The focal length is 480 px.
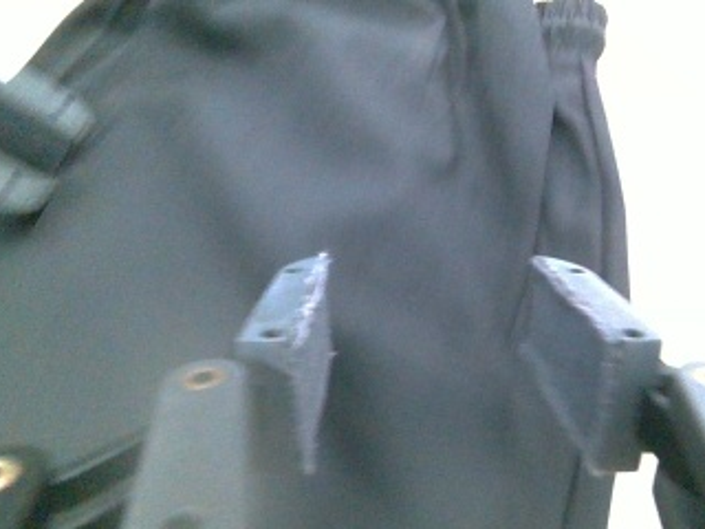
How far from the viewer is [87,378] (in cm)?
17.3

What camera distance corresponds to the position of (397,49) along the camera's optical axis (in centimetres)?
23.2

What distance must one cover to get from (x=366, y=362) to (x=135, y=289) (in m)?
0.092

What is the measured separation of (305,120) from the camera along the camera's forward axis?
216mm

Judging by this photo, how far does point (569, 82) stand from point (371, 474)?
189 millimetres

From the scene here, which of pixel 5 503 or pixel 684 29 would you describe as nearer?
pixel 5 503

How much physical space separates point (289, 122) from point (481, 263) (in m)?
0.106

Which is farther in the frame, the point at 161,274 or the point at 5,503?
the point at 161,274

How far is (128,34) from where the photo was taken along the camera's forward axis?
0.811 ft

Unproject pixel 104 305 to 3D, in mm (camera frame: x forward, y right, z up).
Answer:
(184, -91, -15)

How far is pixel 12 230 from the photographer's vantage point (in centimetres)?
19.7

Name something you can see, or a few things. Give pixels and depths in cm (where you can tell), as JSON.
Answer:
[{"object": "elastic waistband", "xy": [571, 23]}, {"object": "garment", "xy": [362, 142], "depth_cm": 20.9}]

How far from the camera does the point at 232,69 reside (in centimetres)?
23.2

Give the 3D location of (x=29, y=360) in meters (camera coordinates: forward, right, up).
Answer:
(0.176, -0.113, -0.034)

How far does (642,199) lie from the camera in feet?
0.607

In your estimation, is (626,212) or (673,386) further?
(626,212)

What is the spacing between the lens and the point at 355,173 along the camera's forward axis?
0.663 feet
